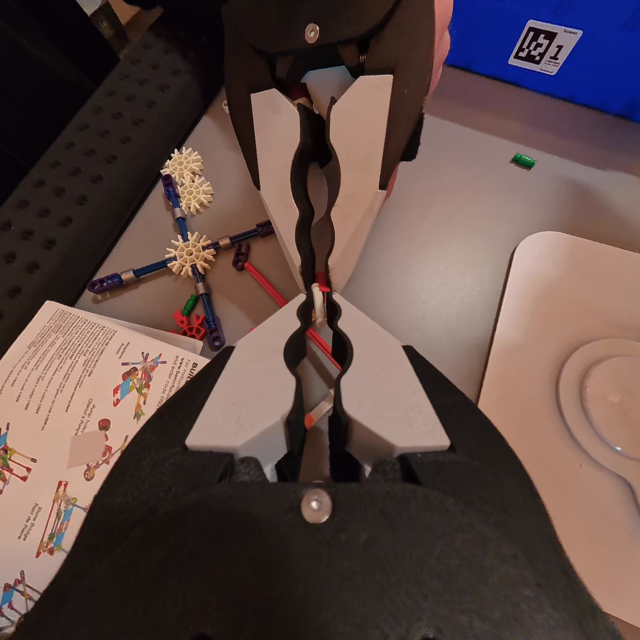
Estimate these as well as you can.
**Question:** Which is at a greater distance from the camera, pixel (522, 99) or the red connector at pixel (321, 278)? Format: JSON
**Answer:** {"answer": "pixel (522, 99)"}

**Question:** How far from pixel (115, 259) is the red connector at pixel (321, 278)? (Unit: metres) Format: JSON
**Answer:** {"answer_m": 0.19}

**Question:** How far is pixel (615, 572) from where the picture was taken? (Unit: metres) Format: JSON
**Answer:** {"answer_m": 0.15}

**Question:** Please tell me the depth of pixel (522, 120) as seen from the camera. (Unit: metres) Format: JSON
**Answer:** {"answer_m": 0.24}

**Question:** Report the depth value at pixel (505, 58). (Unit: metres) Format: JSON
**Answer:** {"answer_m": 0.24}

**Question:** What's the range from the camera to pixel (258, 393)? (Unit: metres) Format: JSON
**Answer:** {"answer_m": 0.08}

